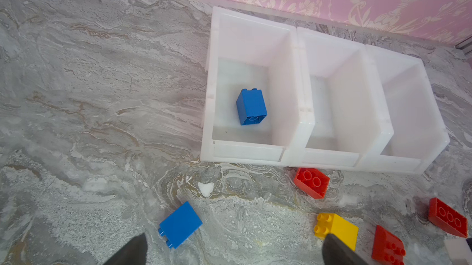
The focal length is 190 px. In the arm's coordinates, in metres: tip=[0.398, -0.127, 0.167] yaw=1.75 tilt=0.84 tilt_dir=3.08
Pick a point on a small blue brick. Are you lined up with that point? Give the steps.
Small blue brick: pixel (250, 101)
Spot straight below the gripper: (202, 225)
Gap right in the picture: about 0.058 m
Gap up in the picture: about 0.151 m
Picture right, in the arm's axes = (cos(yaw), sin(yaw)) = (cos(1.75), sin(1.75)) = (-0.178, 0.984)
Picture up, in the arm's axes = (-sin(yaw), cos(yaw)) = (-0.984, -0.178)
Move = gap right * picture right + gap up * picture up = 0.058 * (-0.178, 0.984) + 0.151 * (-0.984, -0.178) = (-0.159, 0.030) m
Target = tip + move = (0.398, -0.127) + (-0.159, 0.030) = (0.239, -0.097) m
Length of the move = sqrt((-0.159)^2 + 0.030^2) = 0.162 m
Lined up (within 0.02 m)? 0.162 >= 0.02, so no
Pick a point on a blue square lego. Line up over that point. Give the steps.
Blue square lego: pixel (181, 223)
Spot straight below the gripper: (202, 225)
Gap right in the picture: about -0.023 m
Gap up in the picture: about 0.002 m
Picture right, in the arm's axes = (cos(yaw), sin(yaw)) = (cos(1.75), sin(1.75)) = (-0.178, 0.984)
Picture up, in the arm's axes = (-sin(yaw), cos(yaw)) = (-0.984, -0.178)
Move = gap right * picture right + gap up * picture up = -0.023 * (-0.178, 0.984) + 0.002 * (-0.984, -0.178) = (0.002, -0.023) m
Target = tip + move = (0.398, -0.127) + (0.002, -0.023) = (0.400, -0.150) m
Length of the move = sqrt(0.002^2 + (-0.023)^2) = 0.023 m
Lined up before moving (within 0.02 m)? 0.023 >= 0.02, so no
